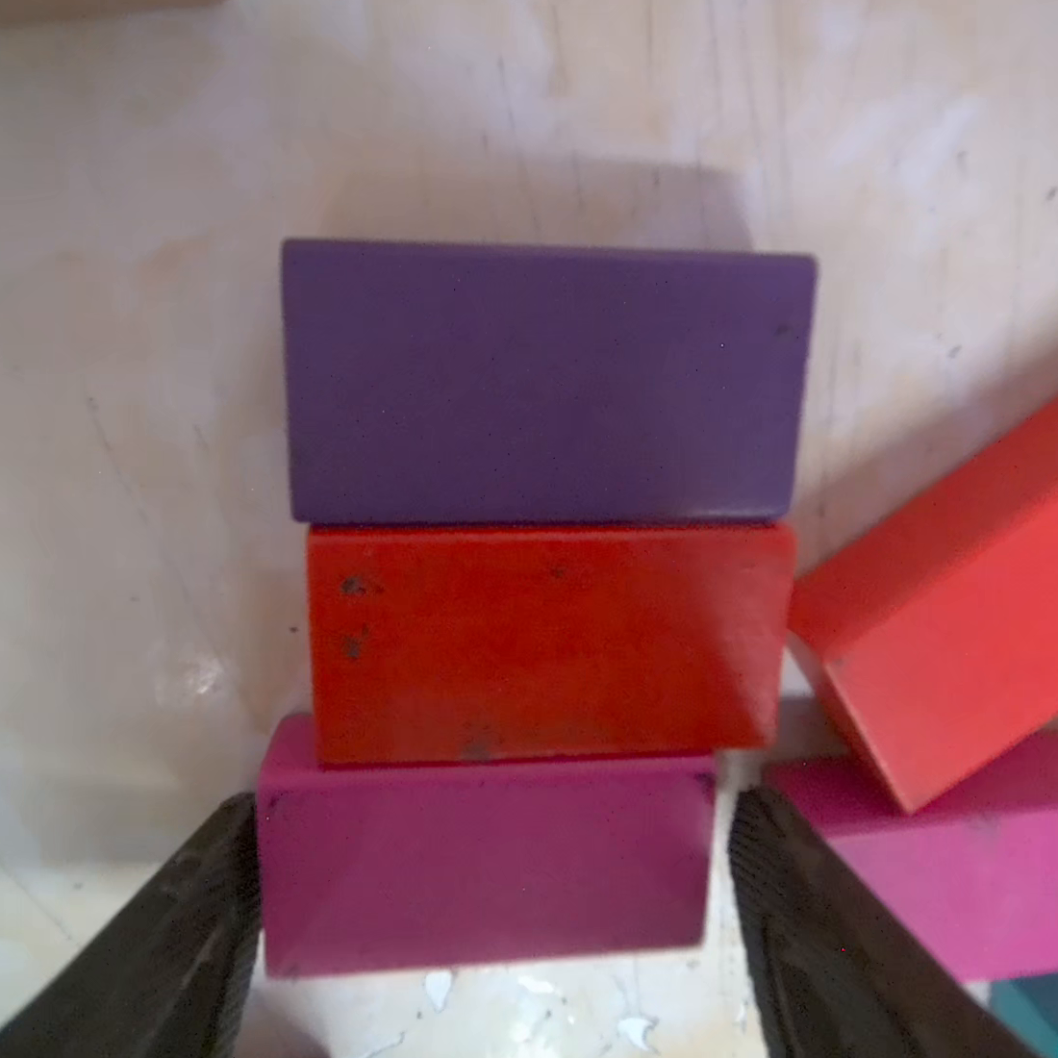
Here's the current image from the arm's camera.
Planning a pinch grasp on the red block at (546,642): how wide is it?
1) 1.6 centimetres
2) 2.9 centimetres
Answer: 2)
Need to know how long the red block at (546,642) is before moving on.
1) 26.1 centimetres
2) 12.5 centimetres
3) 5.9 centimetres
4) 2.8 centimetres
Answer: 3)
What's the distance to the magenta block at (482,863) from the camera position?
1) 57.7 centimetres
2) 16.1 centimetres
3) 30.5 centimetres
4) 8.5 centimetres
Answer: 4)
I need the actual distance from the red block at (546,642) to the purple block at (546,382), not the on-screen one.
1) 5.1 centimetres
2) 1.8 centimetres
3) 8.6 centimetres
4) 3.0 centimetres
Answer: 4)
